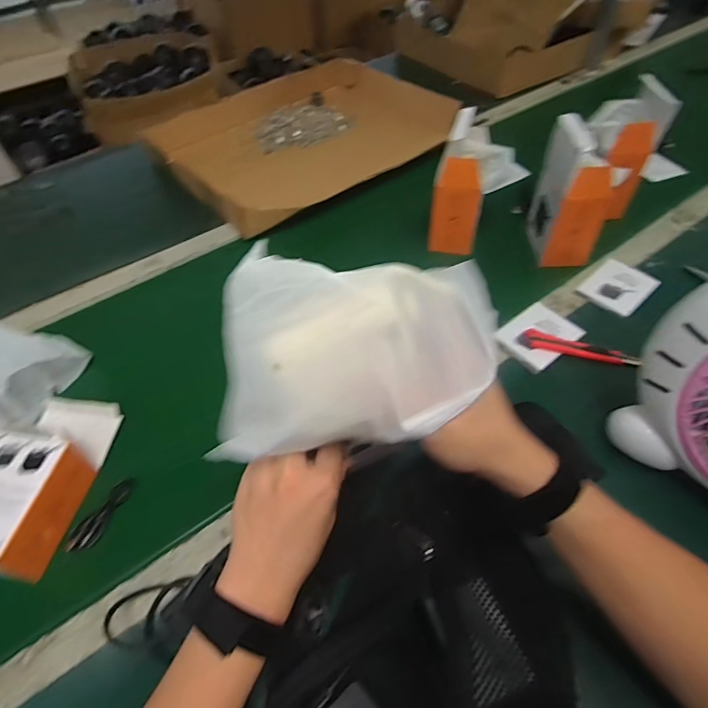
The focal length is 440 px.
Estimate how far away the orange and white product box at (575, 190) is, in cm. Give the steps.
Edge pixels: (582, 119), (540, 267)
Actual size across the view ≈ 20.7 cm
Apparent size = √((582 - 540)² + (267 - 119)²) = 154 px
Depth = focal length × actual size / apparent size = 440 × 20.7 / 154 = 59.1 cm
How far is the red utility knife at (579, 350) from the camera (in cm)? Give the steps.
Edge pixels: (519, 335), (637, 366)
Actual size across the view ≈ 14.6 cm
Apparent size = √((637 - 519)² + (366 - 335)²) = 122 px
Depth = focal length × actual size / apparent size = 440 × 14.6 / 122 = 52.7 cm
